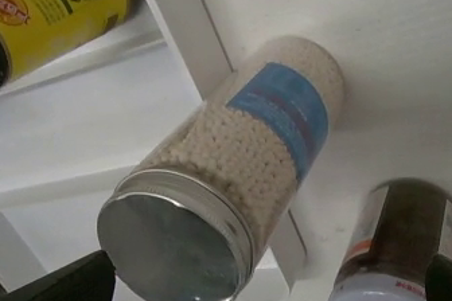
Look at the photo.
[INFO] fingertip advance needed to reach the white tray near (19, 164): 7.7 inches.
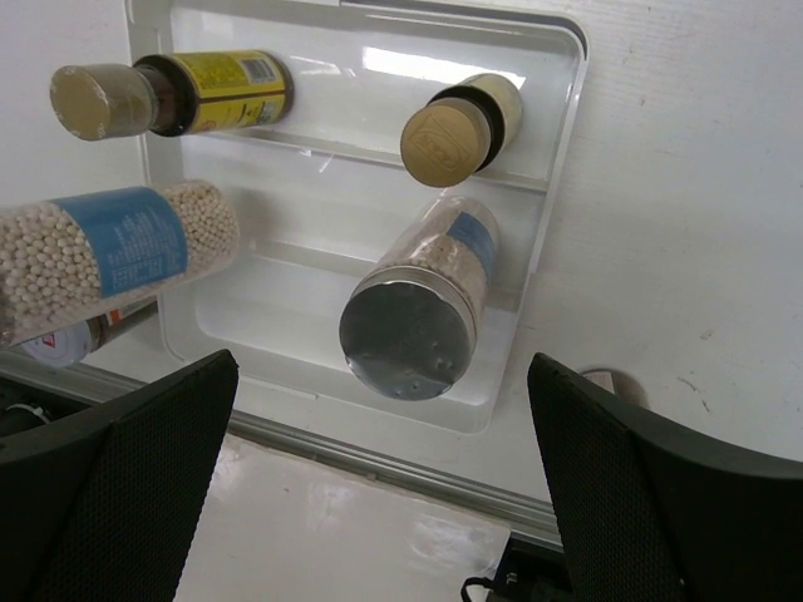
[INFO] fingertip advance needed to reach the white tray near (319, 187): 8.0 inches.
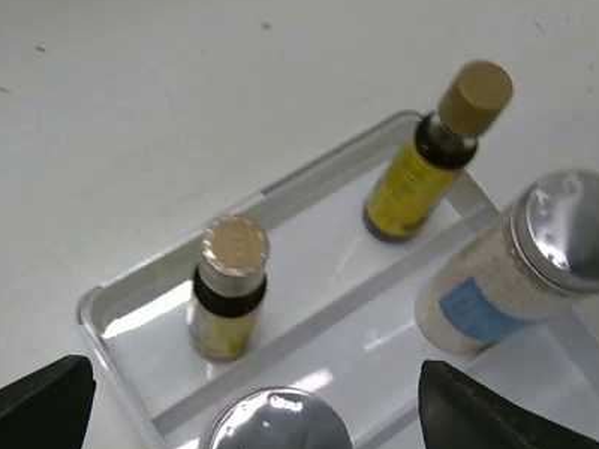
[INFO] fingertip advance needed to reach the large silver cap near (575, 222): 4.5 inches.
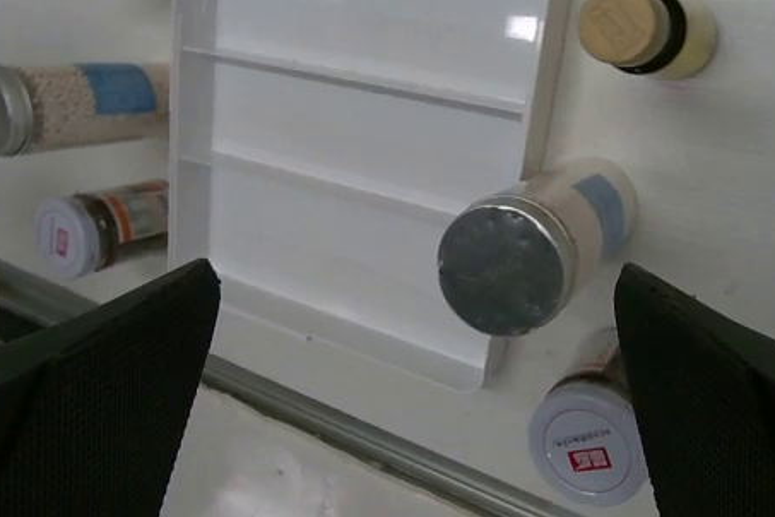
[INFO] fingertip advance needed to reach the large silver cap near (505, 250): 2.9 inches.
